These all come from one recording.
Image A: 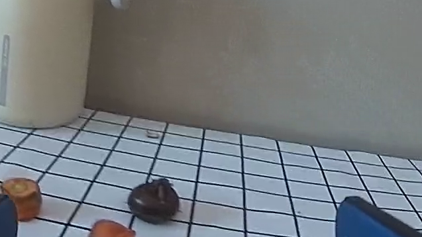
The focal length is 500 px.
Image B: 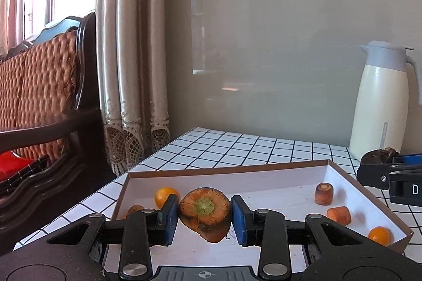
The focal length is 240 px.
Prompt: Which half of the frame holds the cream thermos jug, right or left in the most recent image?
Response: right

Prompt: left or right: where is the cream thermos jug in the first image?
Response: left

